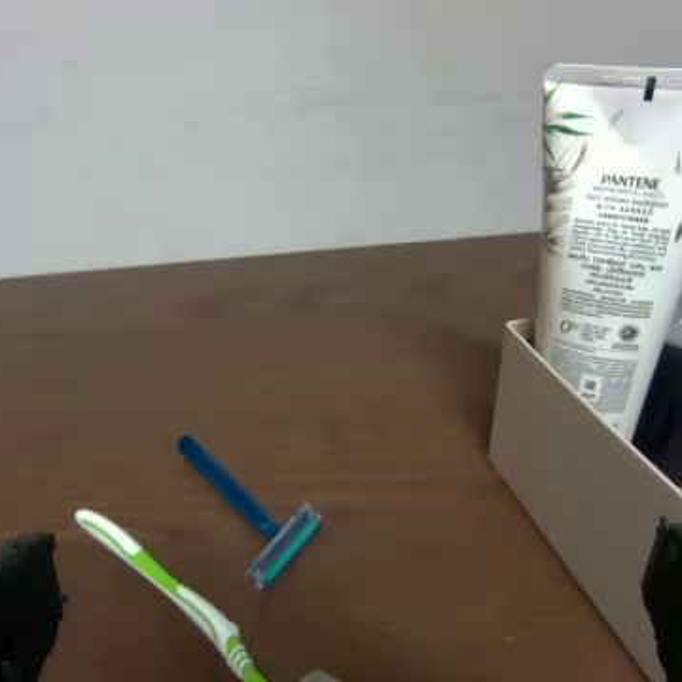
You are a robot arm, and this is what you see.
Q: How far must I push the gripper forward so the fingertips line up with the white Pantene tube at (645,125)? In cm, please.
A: Counting only the direction the gripper points, the white Pantene tube at (645,125) is ahead of the jaw tips by 17.1 centimeters.
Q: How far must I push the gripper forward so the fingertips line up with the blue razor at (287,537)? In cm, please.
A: Counting only the direction the gripper points, the blue razor at (287,537) is ahead of the jaw tips by 15.9 centimeters.
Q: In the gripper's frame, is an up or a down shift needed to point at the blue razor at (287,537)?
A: To aim directly at the blue razor at (287,537), the end effector must shift, in its own frame, down.
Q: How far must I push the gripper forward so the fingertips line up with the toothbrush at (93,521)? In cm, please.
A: Counting only the direction the gripper points, the toothbrush at (93,521) is ahead of the jaw tips by 16.7 centimeters.
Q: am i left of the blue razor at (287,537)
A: No
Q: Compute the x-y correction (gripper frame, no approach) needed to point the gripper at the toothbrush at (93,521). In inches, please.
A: In the gripper frame, pointing the fingers straight at the toothbrush at (93,521) calls for a shift of 4.9 inches left and 5.7 inches down.
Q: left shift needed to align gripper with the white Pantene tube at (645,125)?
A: No
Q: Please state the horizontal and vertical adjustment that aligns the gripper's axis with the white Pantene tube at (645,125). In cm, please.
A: Aligning the claw with the white Pantene tube at (645,125) in the gripper frame takes 11.4 centimeters right and 4.4 centimeters up.
